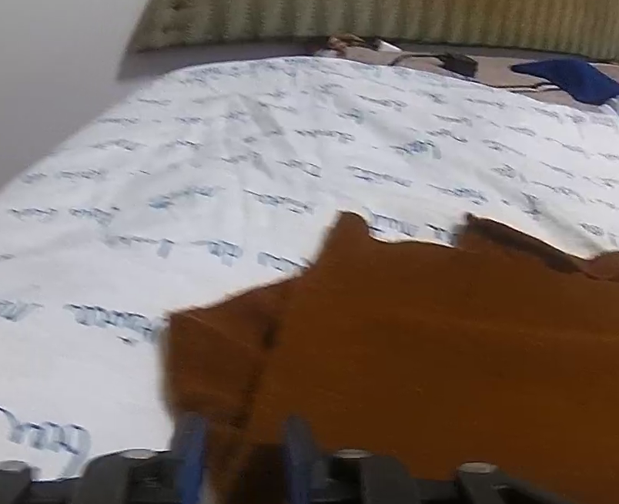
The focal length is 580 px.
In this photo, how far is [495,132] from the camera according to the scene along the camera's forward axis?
55.6cm

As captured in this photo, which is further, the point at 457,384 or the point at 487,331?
the point at 487,331

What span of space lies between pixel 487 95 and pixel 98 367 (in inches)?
22.62

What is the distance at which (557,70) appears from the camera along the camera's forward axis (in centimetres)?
117.5

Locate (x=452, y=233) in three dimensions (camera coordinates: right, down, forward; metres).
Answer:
(0.092, -0.013, 0.364)

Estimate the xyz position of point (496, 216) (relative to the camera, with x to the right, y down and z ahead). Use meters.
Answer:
(0.133, -0.026, 0.396)

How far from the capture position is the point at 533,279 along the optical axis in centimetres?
32.2

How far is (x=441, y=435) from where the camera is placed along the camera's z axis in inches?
7.70

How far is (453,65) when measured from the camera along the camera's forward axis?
108.7cm

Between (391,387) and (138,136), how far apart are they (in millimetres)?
355

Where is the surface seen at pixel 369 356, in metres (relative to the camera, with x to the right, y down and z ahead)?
(0.024, 0.041, 0.226)

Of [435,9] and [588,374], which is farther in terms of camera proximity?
[435,9]

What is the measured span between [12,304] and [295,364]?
132 mm

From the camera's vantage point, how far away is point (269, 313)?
250 millimetres

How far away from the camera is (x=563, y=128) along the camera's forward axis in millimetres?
614

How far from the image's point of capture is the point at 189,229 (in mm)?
308

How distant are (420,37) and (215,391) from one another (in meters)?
1.30

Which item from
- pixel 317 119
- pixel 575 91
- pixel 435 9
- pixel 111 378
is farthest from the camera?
pixel 435 9

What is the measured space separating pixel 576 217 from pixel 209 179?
0.928ft

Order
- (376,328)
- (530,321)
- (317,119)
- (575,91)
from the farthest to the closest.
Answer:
(575,91) → (317,119) → (530,321) → (376,328)

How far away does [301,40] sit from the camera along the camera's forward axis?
117.5 cm

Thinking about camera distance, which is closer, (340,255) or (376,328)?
(376,328)

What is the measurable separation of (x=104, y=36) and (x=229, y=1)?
245 mm
